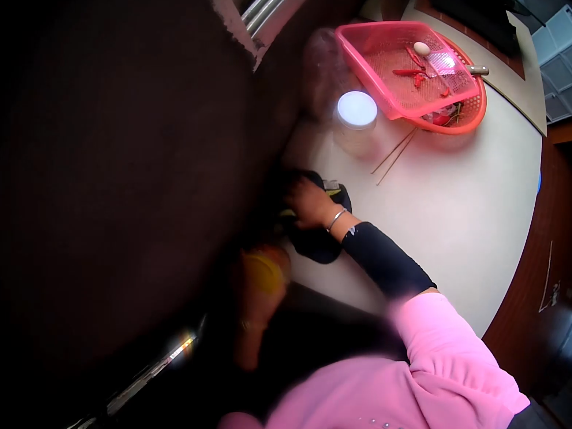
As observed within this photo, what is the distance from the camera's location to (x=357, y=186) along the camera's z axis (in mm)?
502

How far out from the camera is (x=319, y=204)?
0.45 metres

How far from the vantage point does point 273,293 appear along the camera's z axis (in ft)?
1.22

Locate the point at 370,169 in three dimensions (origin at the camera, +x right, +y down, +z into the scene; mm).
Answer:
(197, -108, 495)

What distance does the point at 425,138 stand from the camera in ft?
1.52

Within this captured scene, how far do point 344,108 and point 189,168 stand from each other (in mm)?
273

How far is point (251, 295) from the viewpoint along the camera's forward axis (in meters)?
0.36

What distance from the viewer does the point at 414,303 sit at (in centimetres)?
23.5

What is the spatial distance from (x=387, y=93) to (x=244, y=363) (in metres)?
0.51

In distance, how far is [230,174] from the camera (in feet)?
1.05

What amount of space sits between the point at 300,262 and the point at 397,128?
15.97 inches

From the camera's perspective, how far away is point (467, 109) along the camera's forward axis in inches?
15.42

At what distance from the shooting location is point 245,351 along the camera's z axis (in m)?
0.32

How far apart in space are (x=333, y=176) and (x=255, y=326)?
1.188 feet

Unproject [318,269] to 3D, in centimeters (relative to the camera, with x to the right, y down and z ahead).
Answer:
(7.5, 12.8, 50.7)

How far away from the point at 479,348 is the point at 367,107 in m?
0.39

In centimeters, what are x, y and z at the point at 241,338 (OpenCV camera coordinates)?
(-7.6, 20.3, 32.7)

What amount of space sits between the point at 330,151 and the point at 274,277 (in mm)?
313
